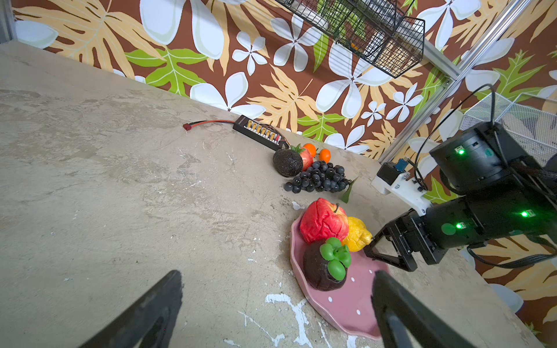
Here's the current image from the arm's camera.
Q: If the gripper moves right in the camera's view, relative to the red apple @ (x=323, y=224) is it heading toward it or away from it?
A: Toward it.
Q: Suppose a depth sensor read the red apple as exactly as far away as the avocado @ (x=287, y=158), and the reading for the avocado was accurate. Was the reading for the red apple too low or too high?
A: Too high.
